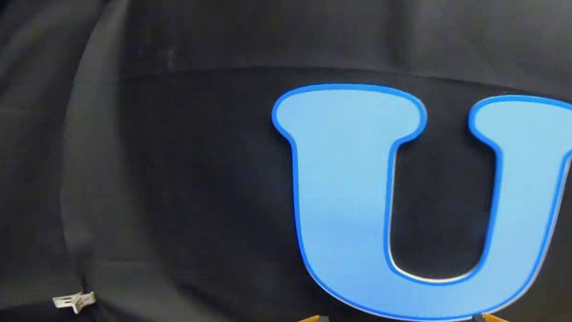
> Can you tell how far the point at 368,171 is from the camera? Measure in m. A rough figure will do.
0.30m.
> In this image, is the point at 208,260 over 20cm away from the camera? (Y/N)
Y.
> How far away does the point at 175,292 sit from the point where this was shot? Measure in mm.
527mm.
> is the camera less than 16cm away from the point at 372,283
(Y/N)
N.
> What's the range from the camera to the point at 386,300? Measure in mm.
314mm.
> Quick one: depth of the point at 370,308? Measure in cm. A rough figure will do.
33cm.
